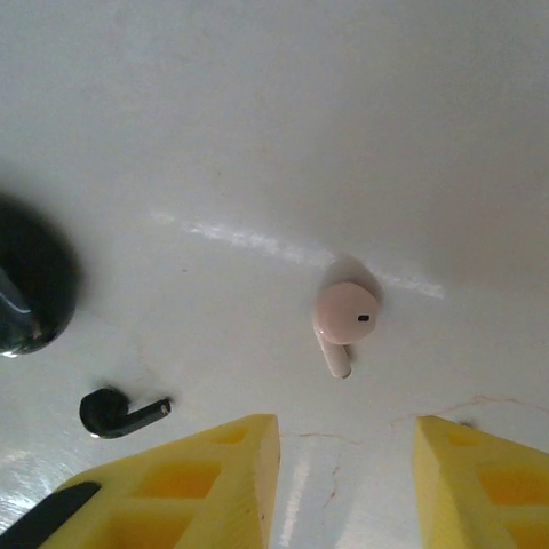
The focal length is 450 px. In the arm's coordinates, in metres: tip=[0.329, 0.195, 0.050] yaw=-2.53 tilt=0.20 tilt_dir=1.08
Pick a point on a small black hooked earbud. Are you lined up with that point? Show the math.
Small black hooked earbud: at (106, 418)
Going straight down, the gripper lands at: (366, 337)
Gap right in the picture ≈ -0.090 m
Gap up in the picture ≈ -0.048 m
Picture right, in the arm's axes = (cos(yaw), sin(yaw)) = (cos(-2.53), sin(-2.53)) = (-0.819, -0.574)
Picture up, in the arm's axes = (-sin(yaw), cos(yaw)) = (0.574, -0.819)
Move = gap right × picture right + gap up × picture up = -0.090 × (-0.819, -0.574) + (-0.048) × (0.574, -0.819) = (0.046, 0.091) m
New position = tip + move = (0.329, 0.195) + (0.046, 0.091) = (0.375, 0.286) m
Distance to move = √(0.046² + 0.091²) = 0.102 m
Lined up (within 0.02 m)? 0.102 ≥ 0.02, so no
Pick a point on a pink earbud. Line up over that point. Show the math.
Pink earbud: at (345, 309)
Going straight down, the gripper lands at: (366, 337)
Gap right in the picture ≈ -0.006 m
Gap up in the picture ≈ 0.008 m
Picture right, in the arm's axes = (cos(yaw), sin(yaw)) = (cos(-2.53), sin(-2.53)) = (-0.819, -0.574)
Picture up, in the arm's axes = (-sin(yaw), cos(yaw)) = (0.574, -0.819)
Move = gap right × picture right + gap up × picture up = -0.006 × (-0.819, -0.574) + 0.008 × (0.574, -0.819) = (0.010, -0.003) m
New position = tip + move = (0.329, 0.195) + (0.010, -0.003) = (0.339, 0.192) m
Distance to move = √(0.010² + (-0.003)²) = 0.010 m
Lined up before moving (within 0.02 m)? 0.010 < 0.02, so yes
